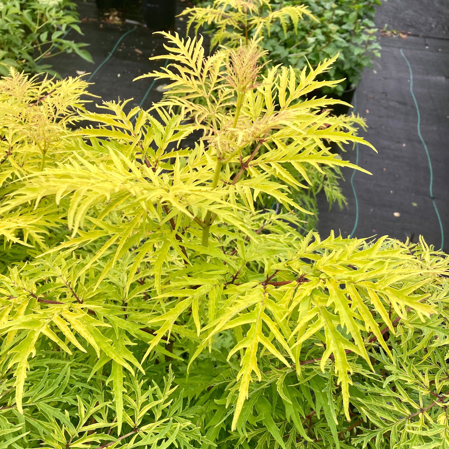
> How far would I have to move to get from the reddish-brown stem at (176, 234) to the green plant stem at (217, 178) in a straight line, in cm?
11.9 cm
> How far back from the lens is the reddish-brown stem at (176, 234), in cm?
98.4 cm
> Compute the depth of the green plant stem at (217, 178) in camera coordinates. Report lengths in cm.
94.9 cm
> I'd like the distance from the camera to the spot at pixel (395, 275). Report lengths in cm.
90.6 cm
